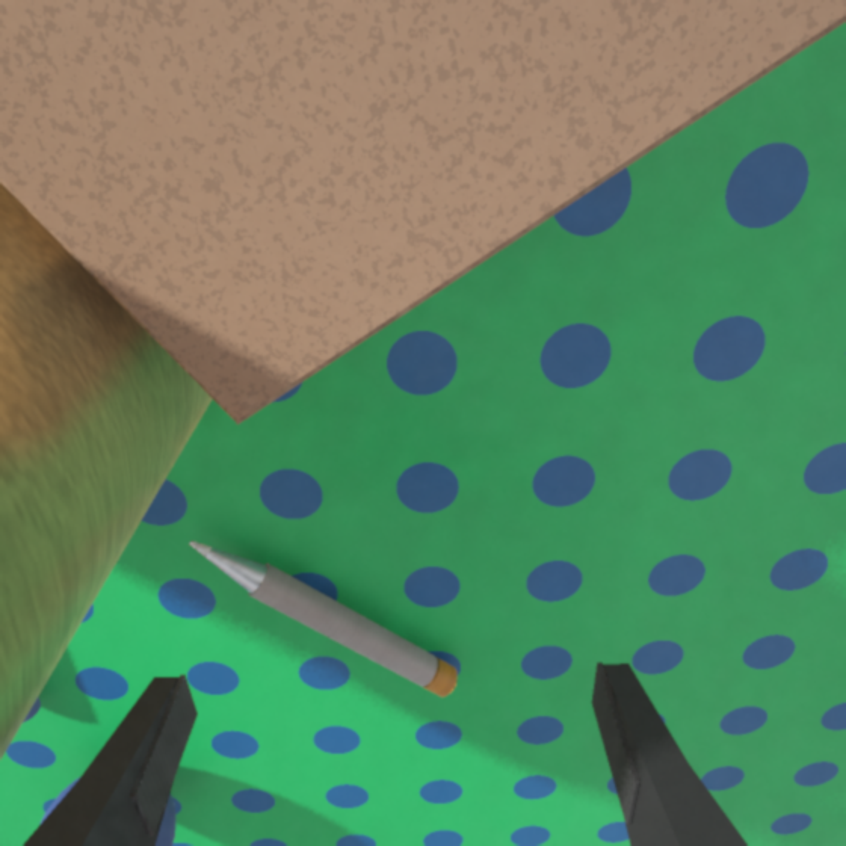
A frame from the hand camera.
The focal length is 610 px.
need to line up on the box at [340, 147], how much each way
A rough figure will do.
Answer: 0 centimeters to the left, 10 centimeters up.
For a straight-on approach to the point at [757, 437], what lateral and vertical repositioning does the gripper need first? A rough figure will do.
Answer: 9 centimeters to the right, 3 centimeters up.
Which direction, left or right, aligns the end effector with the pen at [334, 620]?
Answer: Left.
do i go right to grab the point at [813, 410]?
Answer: Yes.
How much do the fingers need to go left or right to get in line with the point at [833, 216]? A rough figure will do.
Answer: 9 centimeters to the right.
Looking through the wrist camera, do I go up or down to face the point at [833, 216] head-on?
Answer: Up.
